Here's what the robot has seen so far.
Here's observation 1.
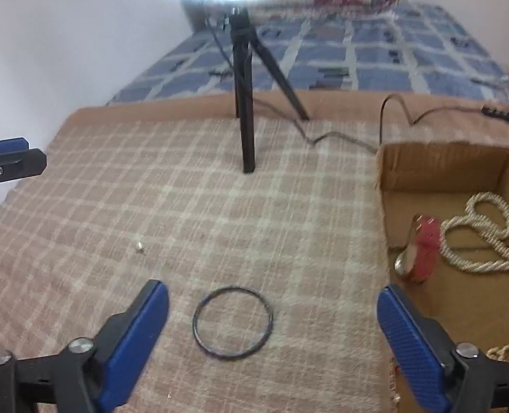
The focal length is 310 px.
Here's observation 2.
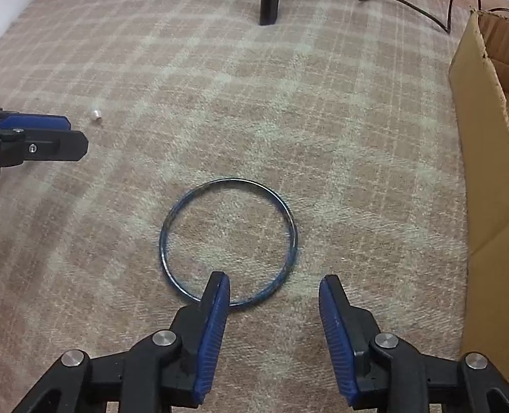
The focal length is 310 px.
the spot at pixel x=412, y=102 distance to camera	18.2 centimetres
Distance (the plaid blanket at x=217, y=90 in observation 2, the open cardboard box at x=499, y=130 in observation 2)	17.3 centimetres
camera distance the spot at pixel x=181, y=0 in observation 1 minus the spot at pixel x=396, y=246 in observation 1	67.8 centimetres
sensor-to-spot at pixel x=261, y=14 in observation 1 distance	95.2 centimetres
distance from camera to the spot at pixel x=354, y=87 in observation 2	19.1 centimetres
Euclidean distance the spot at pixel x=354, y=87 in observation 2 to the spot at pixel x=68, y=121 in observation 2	21.5 centimetres
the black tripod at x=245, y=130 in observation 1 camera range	38.4 centimetres
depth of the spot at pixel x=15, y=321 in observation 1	28.7 centimetres
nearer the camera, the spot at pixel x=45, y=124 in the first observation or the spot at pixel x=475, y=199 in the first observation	the spot at pixel x=475, y=199 in the first observation
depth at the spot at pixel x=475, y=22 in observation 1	103.3 centimetres
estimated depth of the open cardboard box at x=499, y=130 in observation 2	10.5 centimetres
